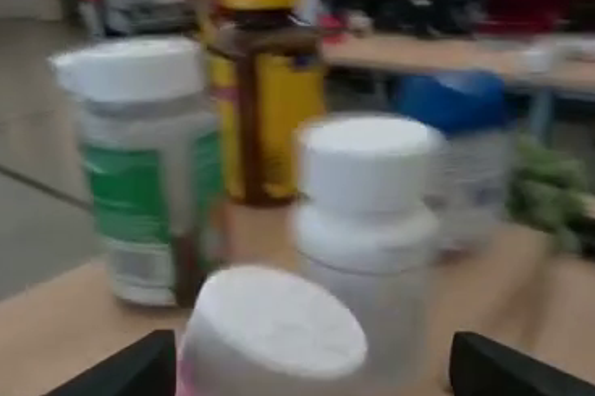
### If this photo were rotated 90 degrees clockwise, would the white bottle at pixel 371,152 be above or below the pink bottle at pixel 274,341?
below

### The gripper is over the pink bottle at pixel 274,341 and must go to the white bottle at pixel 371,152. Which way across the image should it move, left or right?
right

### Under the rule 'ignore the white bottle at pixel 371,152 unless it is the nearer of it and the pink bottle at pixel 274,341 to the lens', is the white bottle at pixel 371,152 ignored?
yes

